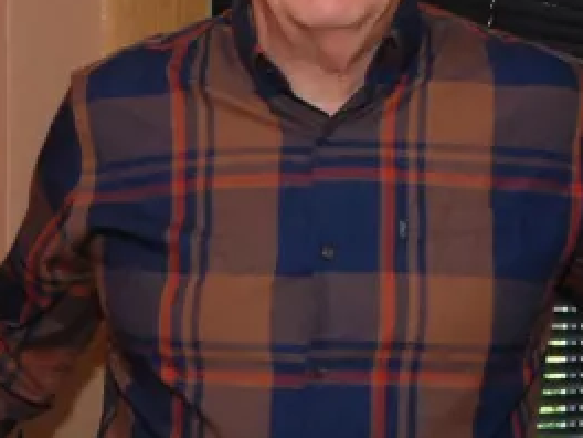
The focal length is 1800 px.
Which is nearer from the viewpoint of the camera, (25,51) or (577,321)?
(25,51)

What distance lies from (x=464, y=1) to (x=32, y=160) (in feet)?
8.02

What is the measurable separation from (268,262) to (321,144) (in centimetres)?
15

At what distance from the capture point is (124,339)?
2.17 meters

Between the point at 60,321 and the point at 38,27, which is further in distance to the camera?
the point at 38,27

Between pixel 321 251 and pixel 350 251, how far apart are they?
0.11 feet

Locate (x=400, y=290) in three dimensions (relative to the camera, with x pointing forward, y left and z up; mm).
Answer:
(2097, -126, -83)

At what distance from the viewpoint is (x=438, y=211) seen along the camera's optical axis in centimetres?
212

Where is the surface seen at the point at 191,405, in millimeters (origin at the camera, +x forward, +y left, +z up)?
(2115, 118, -219)

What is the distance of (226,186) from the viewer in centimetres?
214

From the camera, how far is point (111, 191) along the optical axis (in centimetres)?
218

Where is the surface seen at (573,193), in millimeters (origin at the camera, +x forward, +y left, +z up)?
(2155, -334, 30)

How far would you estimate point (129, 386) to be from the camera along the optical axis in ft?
7.18

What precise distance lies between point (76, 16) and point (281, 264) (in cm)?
129

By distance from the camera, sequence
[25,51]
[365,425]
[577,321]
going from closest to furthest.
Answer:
[365,425], [25,51], [577,321]

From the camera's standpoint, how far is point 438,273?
210cm

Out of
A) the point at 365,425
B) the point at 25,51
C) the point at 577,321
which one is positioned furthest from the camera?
the point at 577,321

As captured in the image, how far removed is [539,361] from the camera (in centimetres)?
222

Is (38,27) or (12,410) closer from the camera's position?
(12,410)

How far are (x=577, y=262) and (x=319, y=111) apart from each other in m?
0.37

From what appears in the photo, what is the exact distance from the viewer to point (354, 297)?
2095 millimetres

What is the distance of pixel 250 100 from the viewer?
2.14 metres

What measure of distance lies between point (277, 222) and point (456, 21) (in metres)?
0.35
